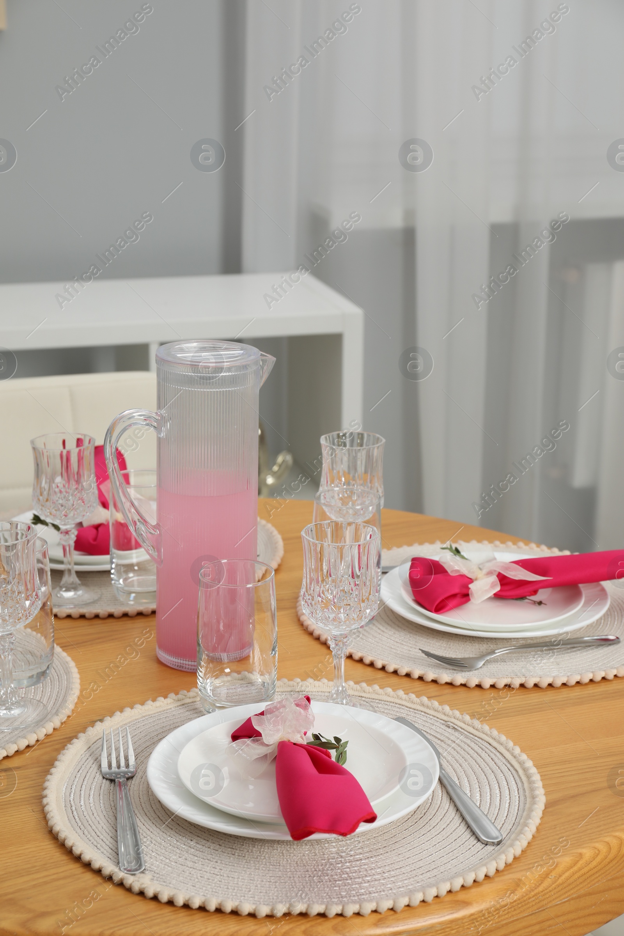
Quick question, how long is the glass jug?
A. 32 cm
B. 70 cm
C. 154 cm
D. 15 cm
A.
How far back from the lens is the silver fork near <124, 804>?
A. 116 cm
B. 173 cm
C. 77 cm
A.
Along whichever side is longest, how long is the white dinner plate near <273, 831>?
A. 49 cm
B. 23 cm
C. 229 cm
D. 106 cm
B.
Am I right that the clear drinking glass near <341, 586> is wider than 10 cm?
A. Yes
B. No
B.
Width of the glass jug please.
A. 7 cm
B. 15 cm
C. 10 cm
B.
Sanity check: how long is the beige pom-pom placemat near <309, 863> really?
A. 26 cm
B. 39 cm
B.
